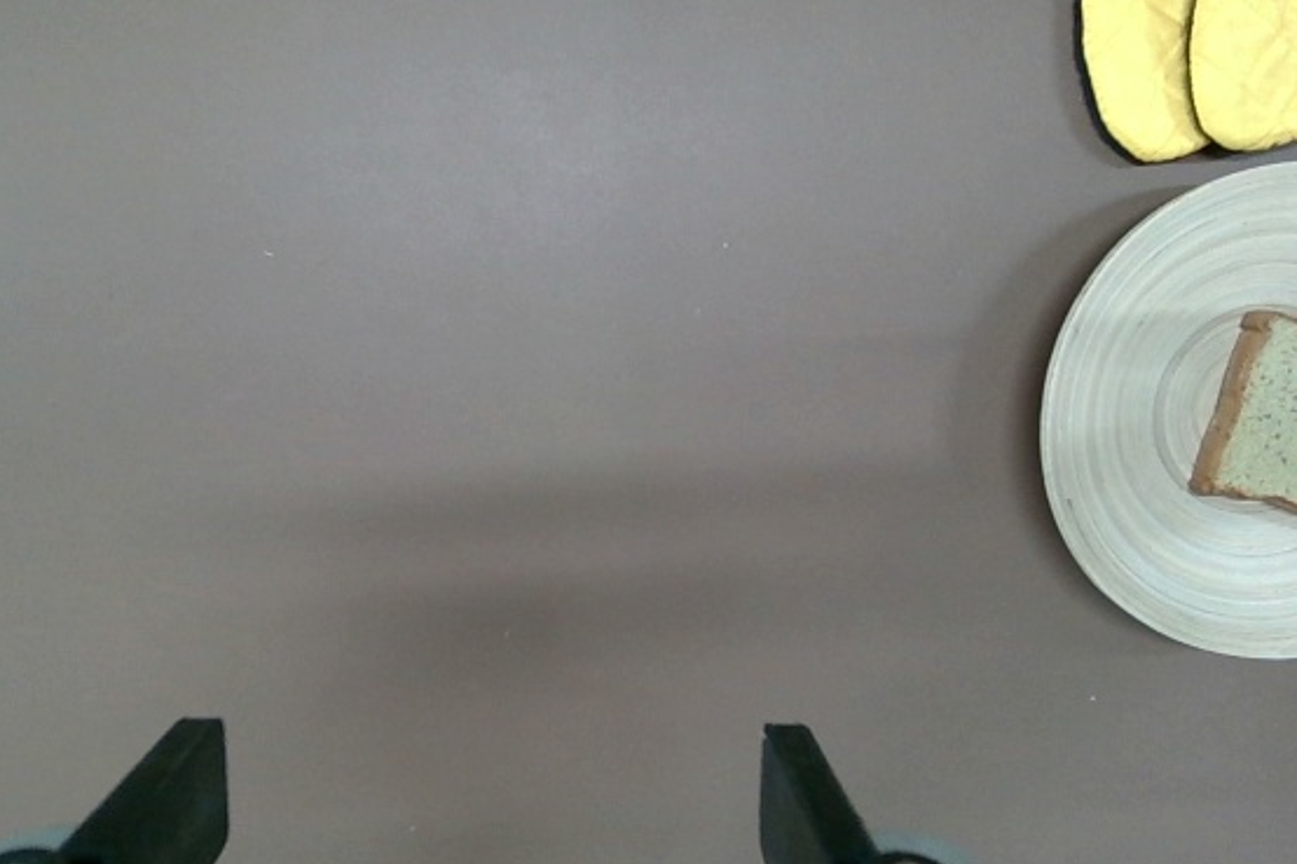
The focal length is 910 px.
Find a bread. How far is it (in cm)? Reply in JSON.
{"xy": [1246, 453], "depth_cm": 55.9}
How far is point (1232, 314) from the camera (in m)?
0.549
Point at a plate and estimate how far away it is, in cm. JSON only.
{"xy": [1195, 565], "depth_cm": 56.3}
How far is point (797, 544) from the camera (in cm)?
57.4
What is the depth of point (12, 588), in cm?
57.6
